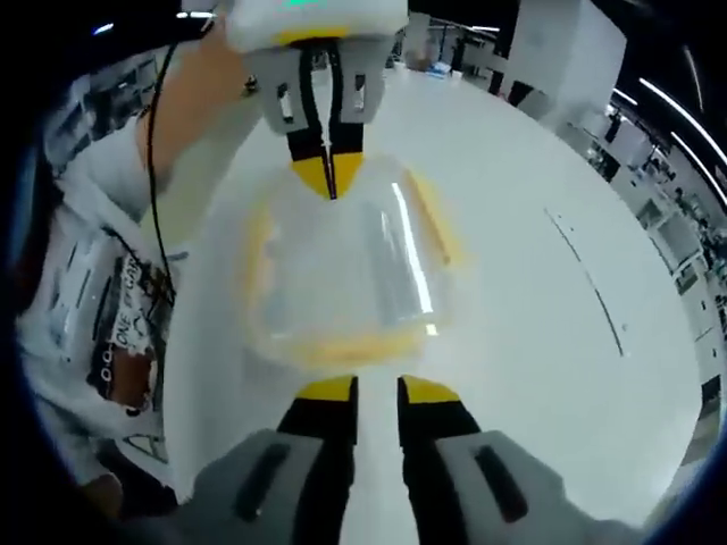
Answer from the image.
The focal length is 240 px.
the spot at pixel (468, 244) vs the spot at pixel (510, 151) nearer camera - the spot at pixel (468, 244)
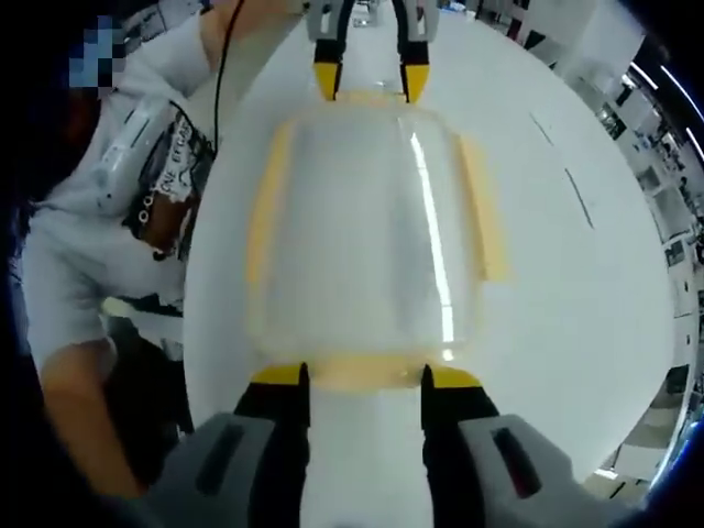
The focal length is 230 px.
the spot at pixel (370, 86) vs the spot at pixel (397, 419) nearer camera - the spot at pixel (397, 419)
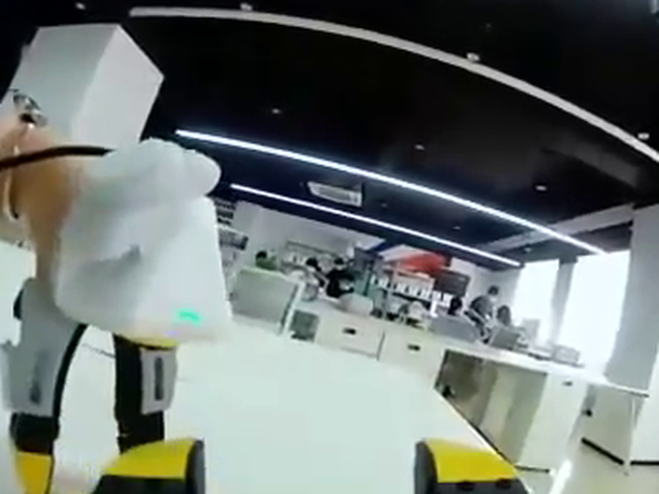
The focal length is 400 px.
the spot at pixel (491, 186) vs the spot at pixel (192, 192) nearer camera - the spot at pixel (192, 192)
